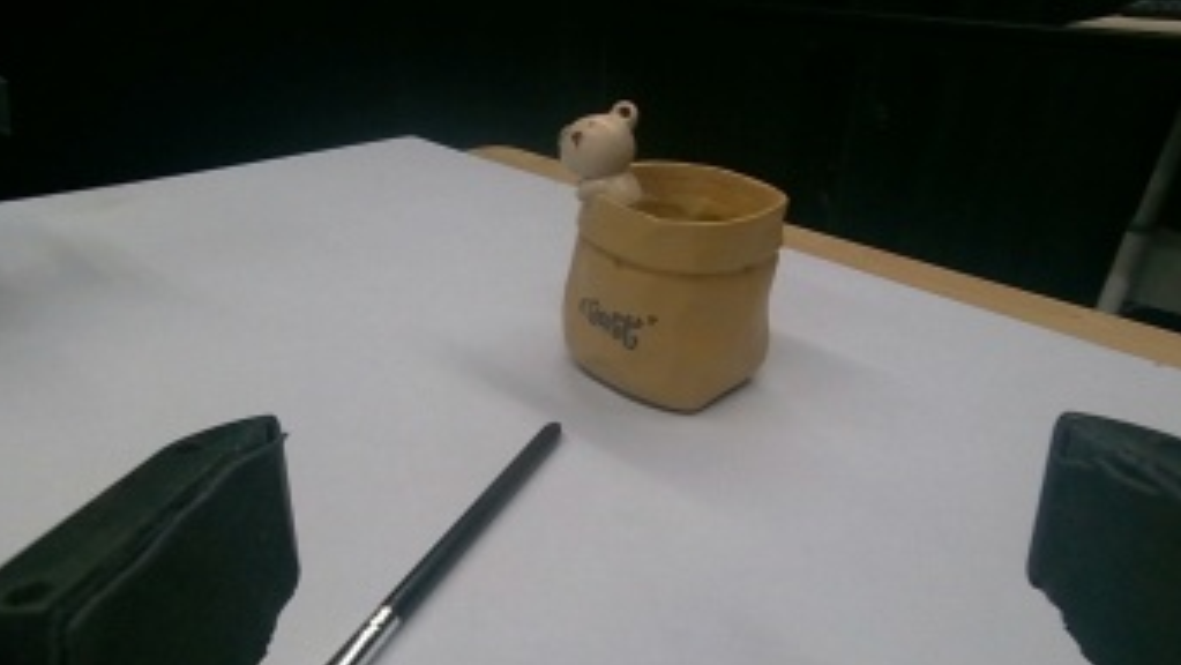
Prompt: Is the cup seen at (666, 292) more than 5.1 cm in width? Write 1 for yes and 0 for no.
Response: 1

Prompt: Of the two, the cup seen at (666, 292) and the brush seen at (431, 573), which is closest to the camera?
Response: the brush

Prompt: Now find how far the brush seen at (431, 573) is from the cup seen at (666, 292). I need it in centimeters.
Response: 12.6 cm

